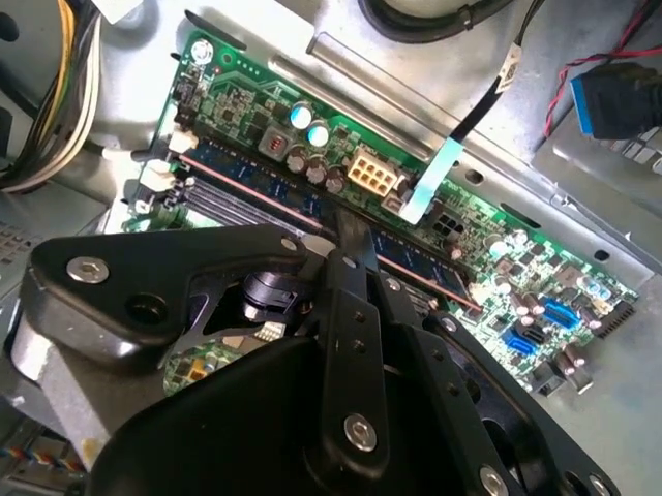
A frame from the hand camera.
Who's closer to the camera, the point at 621,207 or the point at 510,89? -> the point at 621,207
Give me the direct distance from the point at 383,174 to the ram at 243,172. (in metres) -> 0.055 meters
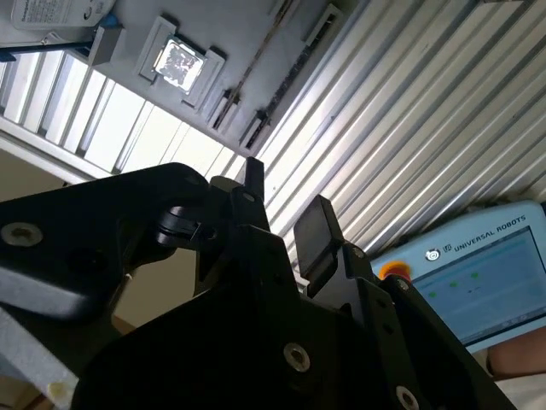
Who's closer to the camera, the point at 82,44 or the slatted table at 426,102? -> the point at 82,44
Give me the direct distance from the slatted table at 426,102 to the point at 486,204. (in metres) -> 0.153 meters
